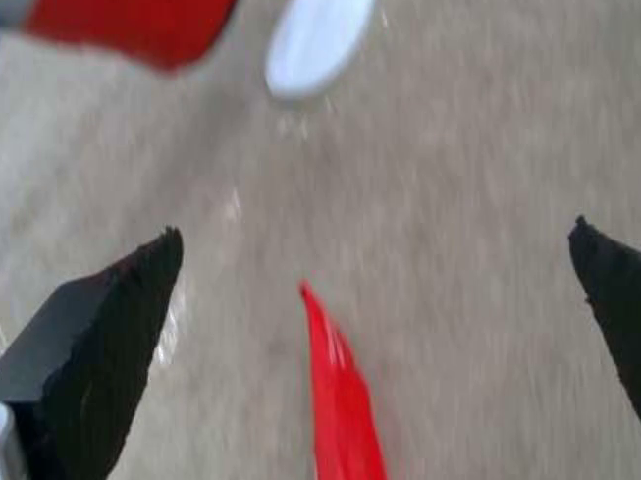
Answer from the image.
<question>Is the spot at (478, 225) farther from the camera than the spot at (397, 6)? Write 1 for yes and 0 for no.</question>
<answer>0</answer>
<question>From this vantage point, how far off is the spot at (320, 284), in cm?</question>
<answer>Around 35.3 centimeters.</answer>
<question>Measure the spot at (504, 182) to the spot at (320, 284), straight line. Use cm.</question>
<answer>Around 13.9 centimeters.</answer>
<question>Which lies at the greater depth: the spot at (300, 189) or the spot at (565, 53)?</question>
<answer>The spot at (300, 189).</answer>
